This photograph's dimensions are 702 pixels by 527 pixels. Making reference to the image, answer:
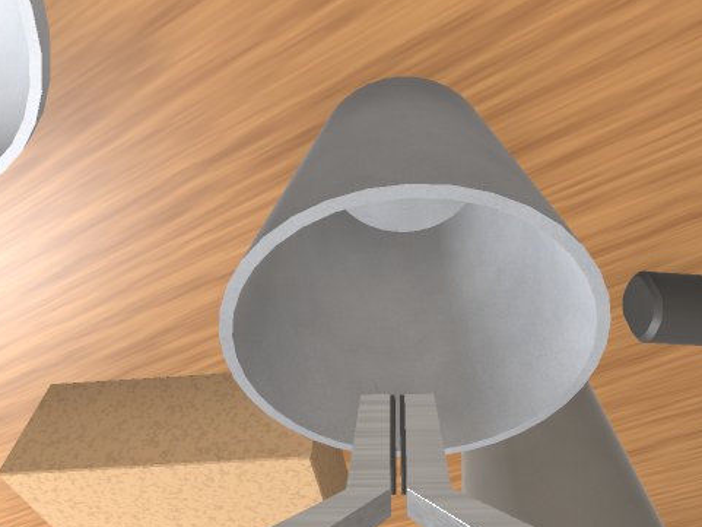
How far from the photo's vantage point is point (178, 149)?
20.2cm

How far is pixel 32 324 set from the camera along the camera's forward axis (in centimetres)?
26.3

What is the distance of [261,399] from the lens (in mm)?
140

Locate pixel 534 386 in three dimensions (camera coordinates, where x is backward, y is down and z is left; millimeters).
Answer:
(-144, 34, -51)

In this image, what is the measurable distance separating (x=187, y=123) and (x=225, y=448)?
14.0cm

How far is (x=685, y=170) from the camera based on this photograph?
0.195 meters

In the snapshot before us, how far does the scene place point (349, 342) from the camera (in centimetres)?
17.4

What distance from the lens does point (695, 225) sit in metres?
0.210

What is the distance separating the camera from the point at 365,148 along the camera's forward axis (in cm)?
12.2

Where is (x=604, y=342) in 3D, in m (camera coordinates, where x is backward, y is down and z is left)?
(-0.122, 0.018, -0.059)

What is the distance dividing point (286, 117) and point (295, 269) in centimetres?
5.8

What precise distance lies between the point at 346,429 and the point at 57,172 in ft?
0.481

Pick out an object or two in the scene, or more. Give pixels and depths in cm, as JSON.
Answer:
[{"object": "cup", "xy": [413, 279], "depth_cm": 19.7}, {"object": "box", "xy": [165, 473], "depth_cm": 24.5}, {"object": "plug", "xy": [686, 310], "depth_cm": 20.3}]

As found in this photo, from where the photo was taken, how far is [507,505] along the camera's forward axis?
0.174m
